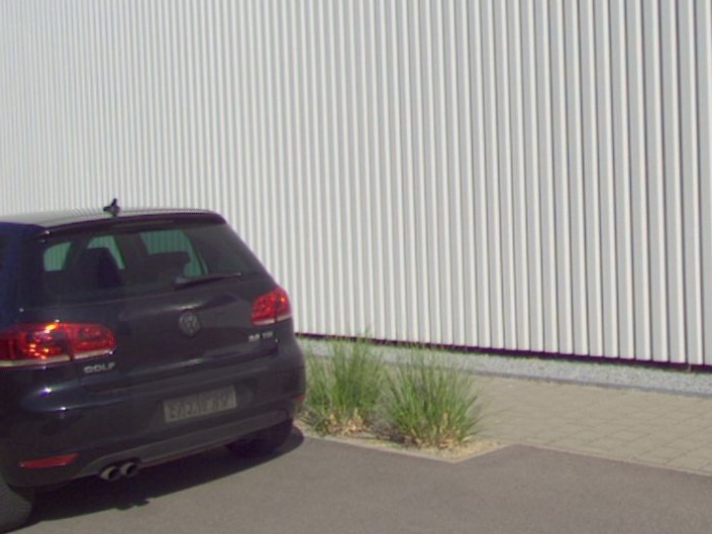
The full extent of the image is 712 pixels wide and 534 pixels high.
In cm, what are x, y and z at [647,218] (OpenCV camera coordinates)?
(219, -35, 733)

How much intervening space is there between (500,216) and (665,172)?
1.65m

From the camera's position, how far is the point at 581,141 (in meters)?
7.74

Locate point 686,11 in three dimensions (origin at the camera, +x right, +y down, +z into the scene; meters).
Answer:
(2.38, -1.79, 6.96)

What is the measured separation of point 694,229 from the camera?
705 cm

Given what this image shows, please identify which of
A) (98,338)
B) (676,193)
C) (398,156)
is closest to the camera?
(98,338)

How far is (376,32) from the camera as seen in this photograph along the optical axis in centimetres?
942

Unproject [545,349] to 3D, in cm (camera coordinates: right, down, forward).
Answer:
(156, 66, 814)

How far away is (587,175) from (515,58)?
1187 mm

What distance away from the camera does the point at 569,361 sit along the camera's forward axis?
26.5ft

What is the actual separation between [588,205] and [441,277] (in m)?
1.71

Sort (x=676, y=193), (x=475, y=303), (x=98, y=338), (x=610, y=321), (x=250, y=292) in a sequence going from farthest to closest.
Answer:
(x=475, y=303) > (x=610, y=321) > (x=676, y=193) > (x=250, y=292) > (x=98, y=338)

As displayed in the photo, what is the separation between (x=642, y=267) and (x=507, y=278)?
134 cm

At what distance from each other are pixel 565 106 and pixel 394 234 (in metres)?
2.26

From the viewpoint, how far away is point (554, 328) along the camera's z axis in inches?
317

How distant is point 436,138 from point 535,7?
151 centimetres

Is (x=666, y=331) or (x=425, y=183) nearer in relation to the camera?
(x=666, y=331)

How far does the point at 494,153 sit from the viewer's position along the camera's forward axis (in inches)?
332

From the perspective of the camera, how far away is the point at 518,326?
8365mm

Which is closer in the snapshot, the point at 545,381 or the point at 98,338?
the point at 98,338

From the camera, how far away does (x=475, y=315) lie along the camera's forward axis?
8.72 meters

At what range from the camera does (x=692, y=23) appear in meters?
6.93
